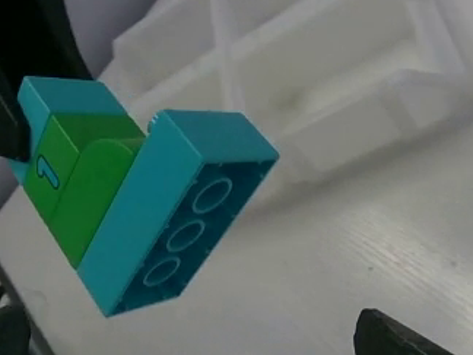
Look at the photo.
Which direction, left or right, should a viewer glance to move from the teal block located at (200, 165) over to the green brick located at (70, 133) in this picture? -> left
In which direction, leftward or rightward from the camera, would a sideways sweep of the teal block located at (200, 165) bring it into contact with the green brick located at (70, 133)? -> leftward
